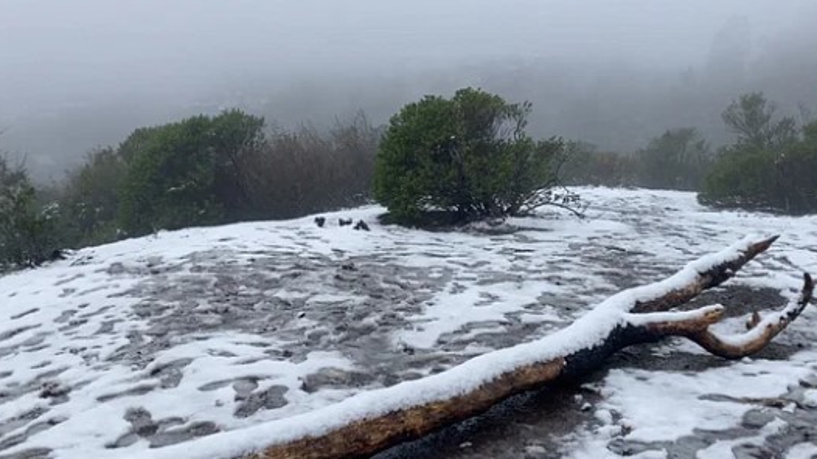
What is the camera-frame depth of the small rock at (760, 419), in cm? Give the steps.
Edges: (741, 418), (775, 418)
True span parallel to the image plane ≈ 17.3 cm
Apparent span = 775 - 741 = 34 px
Focal length ≈ 720 px
Distance from the camera = focal length · true span / apparent span = 720 · 17.3 / 34 = 366.4 cm
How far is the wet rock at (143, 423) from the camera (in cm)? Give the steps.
Edges: (133, 407), (148, 436)
True span parallel to the image plane ≈ 16.8 cm
Apparent span = √((148 - 133)² + (436 - 407)²) = 33 px
Distance from the camera = focal length · true span / apparent span = 720 · 16.8 / 33 = 366.5 cm
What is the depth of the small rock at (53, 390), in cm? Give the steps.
Edges: (40, 390), (71, 389)
True span parallel to the image plane ≈ 18.7 cm
Apparent span = √((71 - 40)² + (390 - 389)²) = 31 px
Distance from the camera = focal length · true span / apparent span = 720 · 18.7 / 31 = 434.3 cm
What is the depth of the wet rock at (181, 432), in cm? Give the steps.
Edges: (150, 442), (216, 424)
True span parallel to the image plane ≈ 33.9 cm
Apparent span = √((216 - 150)² + (442 - 424)²) = 68 px
Distance from the camera = focal length · true span / apparent span = 720 · 33.9 / 68 = 358.9 cm
